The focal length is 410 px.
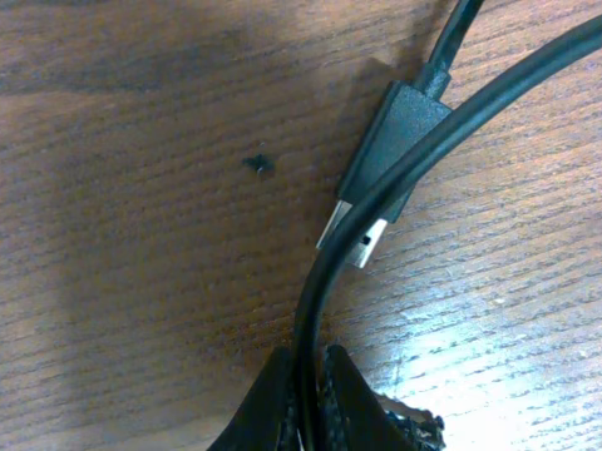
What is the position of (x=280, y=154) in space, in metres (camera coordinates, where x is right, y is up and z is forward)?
(-0.005, 0.016, 0.093)

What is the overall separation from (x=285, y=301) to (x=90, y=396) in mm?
51

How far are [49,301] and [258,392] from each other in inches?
2.27

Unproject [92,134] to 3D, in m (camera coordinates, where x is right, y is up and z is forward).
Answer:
(-0.047, 0.020, 0.091)

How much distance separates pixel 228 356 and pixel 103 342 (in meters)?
0.029

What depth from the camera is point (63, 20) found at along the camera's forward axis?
0.089m

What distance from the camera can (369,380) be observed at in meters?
0.099

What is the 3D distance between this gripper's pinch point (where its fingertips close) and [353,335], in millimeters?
14

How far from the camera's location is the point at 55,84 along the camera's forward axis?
9.0 centimetres

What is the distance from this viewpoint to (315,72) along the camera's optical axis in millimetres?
92

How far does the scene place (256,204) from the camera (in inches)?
3.69

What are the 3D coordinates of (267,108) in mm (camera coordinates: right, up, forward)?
(-7, 26, 92)

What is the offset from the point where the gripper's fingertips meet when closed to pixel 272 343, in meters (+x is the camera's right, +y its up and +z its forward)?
(-0.007, 0.006, 0.001)

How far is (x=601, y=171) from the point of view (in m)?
0.096

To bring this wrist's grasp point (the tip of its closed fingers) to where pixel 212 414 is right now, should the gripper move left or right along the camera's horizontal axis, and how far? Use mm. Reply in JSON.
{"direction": "left", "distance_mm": 22}

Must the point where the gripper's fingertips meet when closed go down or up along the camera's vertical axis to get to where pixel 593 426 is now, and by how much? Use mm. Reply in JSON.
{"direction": "down", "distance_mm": 18}

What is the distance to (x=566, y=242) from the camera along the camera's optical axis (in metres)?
0.097

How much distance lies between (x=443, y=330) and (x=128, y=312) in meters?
0.075

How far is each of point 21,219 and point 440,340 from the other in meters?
0.102

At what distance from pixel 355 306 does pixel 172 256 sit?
44 millimetres

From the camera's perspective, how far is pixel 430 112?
0.275 feet

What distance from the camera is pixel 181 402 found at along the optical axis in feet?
0.319
